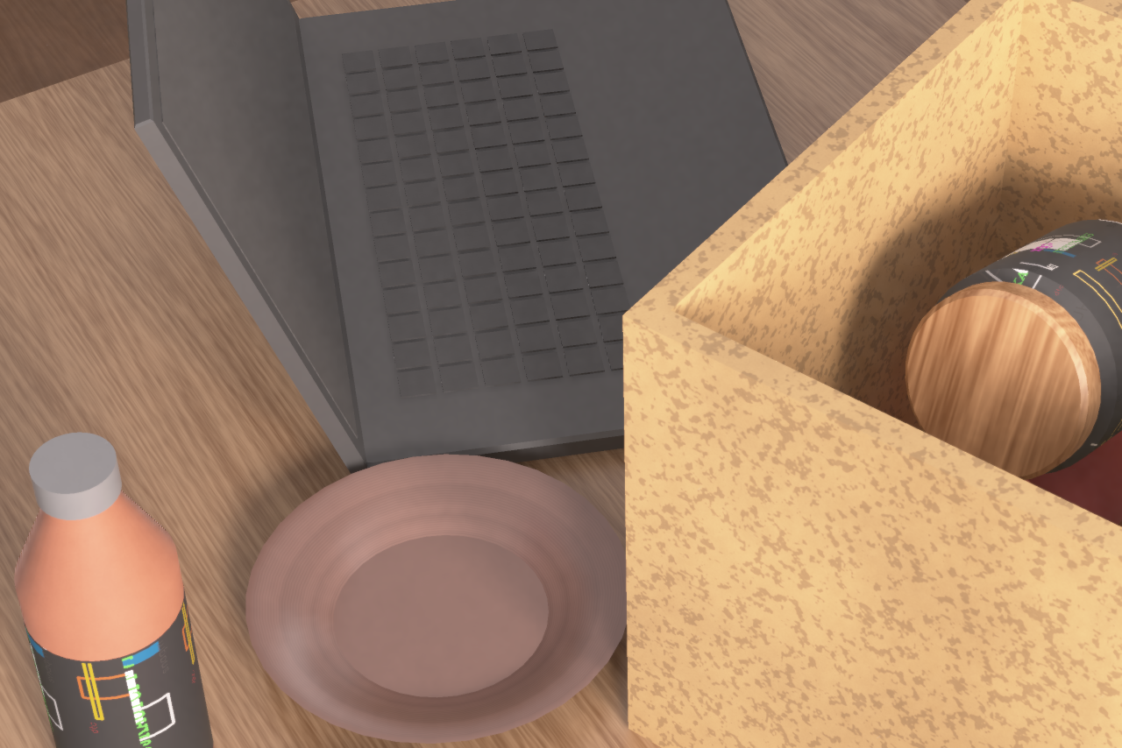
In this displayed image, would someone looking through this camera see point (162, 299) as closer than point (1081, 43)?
No

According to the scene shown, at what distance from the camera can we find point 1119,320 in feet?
3.047

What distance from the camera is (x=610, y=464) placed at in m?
1.117

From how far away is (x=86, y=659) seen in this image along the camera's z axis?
90.5cm

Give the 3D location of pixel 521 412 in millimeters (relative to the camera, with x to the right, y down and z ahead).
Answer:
(-17, 17, 1126)

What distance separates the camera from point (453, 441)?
111.4 cm

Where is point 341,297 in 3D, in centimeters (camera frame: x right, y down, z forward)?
(-10.2, -3.6, 118.5)

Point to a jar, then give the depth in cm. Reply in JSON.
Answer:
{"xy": [1026, 354], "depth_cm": 91.5}

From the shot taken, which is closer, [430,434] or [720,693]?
[720,693]

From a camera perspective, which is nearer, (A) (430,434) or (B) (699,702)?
(B) (699,702)

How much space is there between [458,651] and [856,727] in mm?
194

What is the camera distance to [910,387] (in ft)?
3.107

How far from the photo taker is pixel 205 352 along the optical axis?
1177 millimetres

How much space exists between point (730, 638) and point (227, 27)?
40.3 cm

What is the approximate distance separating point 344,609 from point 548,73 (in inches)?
14.46

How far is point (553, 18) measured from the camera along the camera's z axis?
134.3 centimetres

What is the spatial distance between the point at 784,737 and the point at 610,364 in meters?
0.252

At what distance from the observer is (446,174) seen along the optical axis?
124.8 centimetres

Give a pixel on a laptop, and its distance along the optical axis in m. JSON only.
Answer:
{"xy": [452, 197], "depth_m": 1.235}
